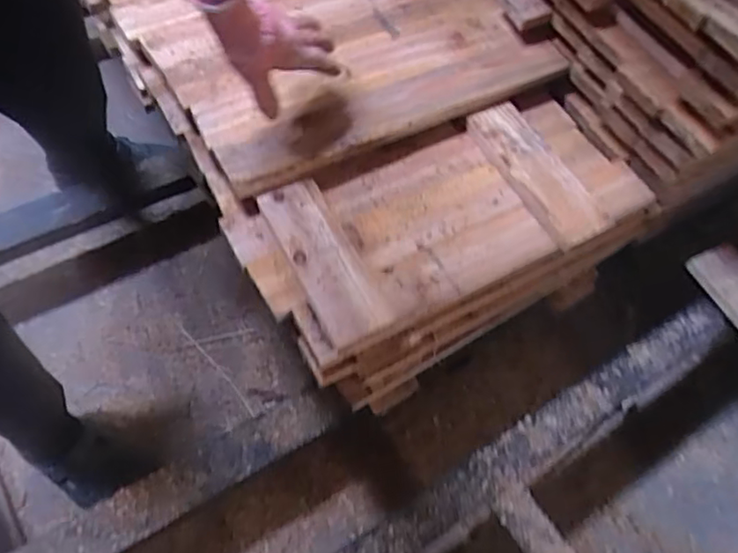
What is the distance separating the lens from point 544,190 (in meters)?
0.775

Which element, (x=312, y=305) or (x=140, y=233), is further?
(x=140, y=233)

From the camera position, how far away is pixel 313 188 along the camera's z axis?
2.405 ft

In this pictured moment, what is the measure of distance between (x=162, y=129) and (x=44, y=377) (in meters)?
0.573

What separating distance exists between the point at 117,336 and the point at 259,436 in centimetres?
32.2

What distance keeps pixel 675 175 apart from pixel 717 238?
0.249 metres

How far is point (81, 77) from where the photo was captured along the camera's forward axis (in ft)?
3.016

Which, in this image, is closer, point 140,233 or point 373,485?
point 373,485

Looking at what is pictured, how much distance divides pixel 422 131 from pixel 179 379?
510 mm

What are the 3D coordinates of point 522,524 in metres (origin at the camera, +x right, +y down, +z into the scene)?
(0.174, 0.281, 0.688)

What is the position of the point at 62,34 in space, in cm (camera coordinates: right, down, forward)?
(-45.4, -35.8, 89.9)

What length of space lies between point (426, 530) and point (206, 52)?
655mm

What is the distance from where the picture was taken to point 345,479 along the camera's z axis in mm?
856

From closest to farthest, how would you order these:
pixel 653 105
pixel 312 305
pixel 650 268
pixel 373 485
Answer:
pixel 312 305, pixel 653 105, pixel 373 485, pixel 650 268

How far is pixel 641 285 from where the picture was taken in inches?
39.23

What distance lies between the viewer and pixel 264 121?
742 mm

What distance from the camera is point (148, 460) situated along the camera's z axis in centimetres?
85.0

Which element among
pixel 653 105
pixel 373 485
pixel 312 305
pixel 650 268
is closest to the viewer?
pixel 312 305

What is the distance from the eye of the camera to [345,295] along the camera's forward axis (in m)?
0.659

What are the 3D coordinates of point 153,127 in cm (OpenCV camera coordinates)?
(-41.7, -28.9, 117.7)

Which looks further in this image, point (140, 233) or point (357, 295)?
point (140, 233)

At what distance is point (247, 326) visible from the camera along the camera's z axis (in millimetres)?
971

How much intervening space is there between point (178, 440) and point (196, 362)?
0.396 ft
